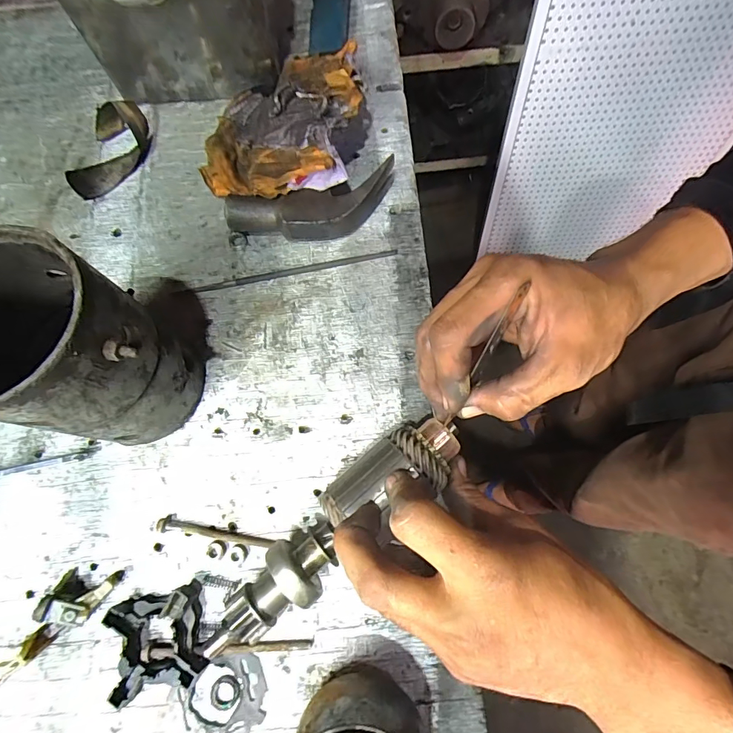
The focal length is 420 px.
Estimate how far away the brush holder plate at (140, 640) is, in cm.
25.7
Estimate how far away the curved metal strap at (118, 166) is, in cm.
35.6
